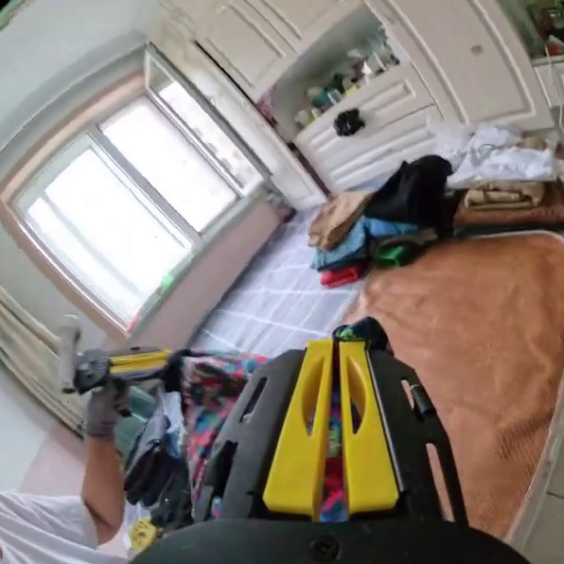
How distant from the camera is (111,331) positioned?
2224 millimetres

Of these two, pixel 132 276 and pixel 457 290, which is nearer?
pixel 457 290

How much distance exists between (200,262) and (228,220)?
0.53 meters

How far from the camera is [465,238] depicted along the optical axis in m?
0.84

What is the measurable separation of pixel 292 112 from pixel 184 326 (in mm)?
2184

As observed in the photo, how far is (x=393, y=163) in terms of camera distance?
5.664ft

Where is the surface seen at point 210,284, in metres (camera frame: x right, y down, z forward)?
(-0.722, 0.005, 2.712)

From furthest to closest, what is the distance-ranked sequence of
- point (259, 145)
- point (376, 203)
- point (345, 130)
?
point (259, 145) → point (345, 130) → point (376, 203)

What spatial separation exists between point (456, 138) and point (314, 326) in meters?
1.28

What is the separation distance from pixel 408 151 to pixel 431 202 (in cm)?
93.6

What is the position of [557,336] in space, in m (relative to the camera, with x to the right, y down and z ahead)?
(0.592, 0.080, 0.362)

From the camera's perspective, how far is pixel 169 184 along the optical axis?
286.6 cm

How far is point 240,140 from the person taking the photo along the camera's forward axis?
2.40m

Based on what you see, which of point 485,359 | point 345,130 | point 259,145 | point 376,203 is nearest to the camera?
point 485,359

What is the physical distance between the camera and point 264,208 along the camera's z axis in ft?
9.94

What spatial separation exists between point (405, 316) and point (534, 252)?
46.8cm

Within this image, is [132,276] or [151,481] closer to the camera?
[151,481]

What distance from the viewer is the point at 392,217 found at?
96.5cm

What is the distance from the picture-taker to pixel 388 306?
881 mm

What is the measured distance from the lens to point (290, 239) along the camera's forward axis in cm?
255.8

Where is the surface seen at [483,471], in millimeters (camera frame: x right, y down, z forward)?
(348, 325, 292)

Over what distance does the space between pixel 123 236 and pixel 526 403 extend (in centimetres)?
332.6

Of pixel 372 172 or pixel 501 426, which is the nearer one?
pixel 501 426
